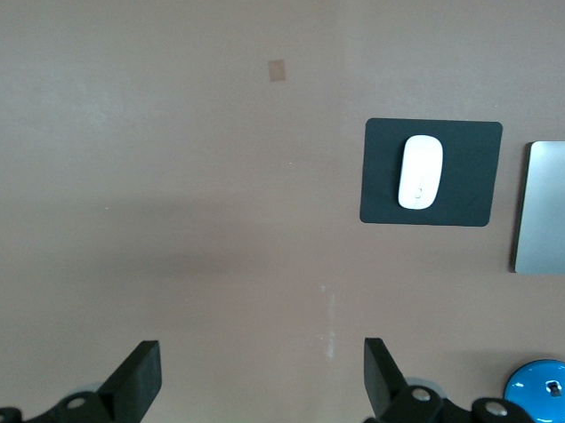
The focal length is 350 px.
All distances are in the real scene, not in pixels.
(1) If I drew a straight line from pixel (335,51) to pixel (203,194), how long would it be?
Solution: approx. 29.3 centimetres
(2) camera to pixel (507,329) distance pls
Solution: approx. 57.5 centimetres
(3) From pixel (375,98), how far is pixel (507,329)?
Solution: approx. 44.7 centimetres
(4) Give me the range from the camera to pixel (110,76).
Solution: approx. 51.9 centimetres
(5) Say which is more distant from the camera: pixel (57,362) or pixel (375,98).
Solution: pixel (57,362)
